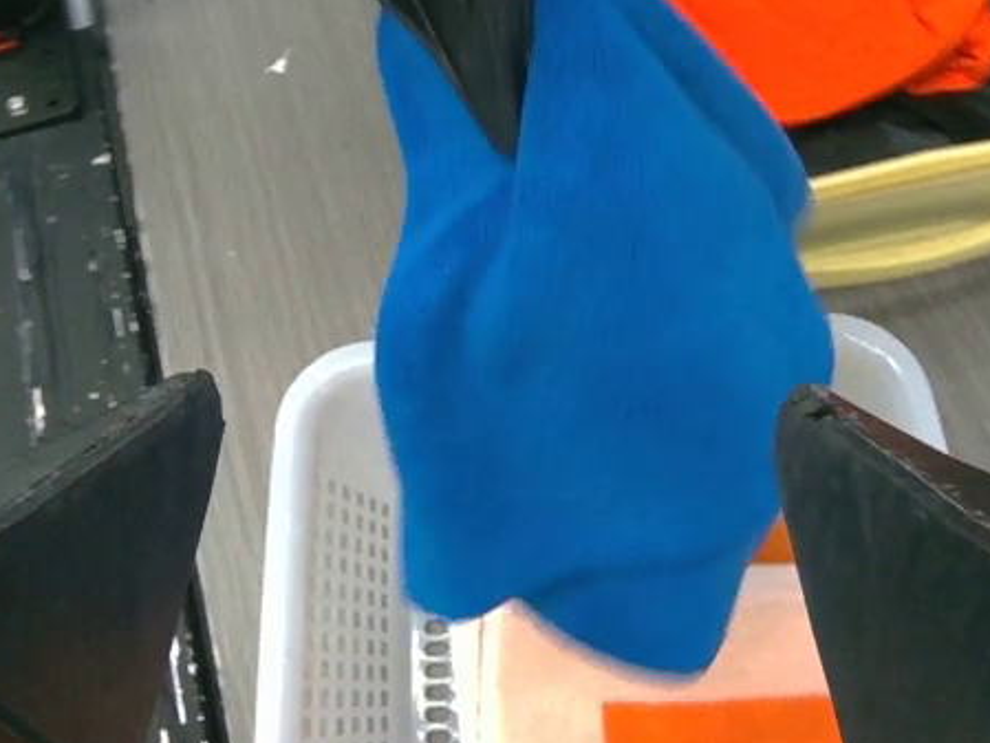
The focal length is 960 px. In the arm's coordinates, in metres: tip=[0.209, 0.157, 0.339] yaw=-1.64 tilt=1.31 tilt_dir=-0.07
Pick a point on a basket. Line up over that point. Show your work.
Basket: pixel (362, 695)
Going straight down, the gripper lands at: (502, 510)
Offset right in the image ≈ -0.063 m
Offset up in the image ≈ -0.031 m
Image right, in the arm's axes = (cos(yaw), sin(yaw)) = (cos(-1.64), sin(-1.64)) = (-0.069, -0.998)
Image up, in the arm's axes = (-sin(yaw), cos(yaw)) = (0.998, -0.069)
Move = offset right · image right + offset up · image up = -0.063 · (-0.069, -0.998) + (-0.031) · (0.998, -0.069) = (-0.027, 0.065) m
Goal = tip + move = (0.209, 0.157) + (-0.027, 0.065) = (0.182, 0.222) m
Distance to move = √((-0.027)² + 0.065²) = 0.070 m
Lined up already (within 0.02 m)? 0.070 ≥ 0.02, so no
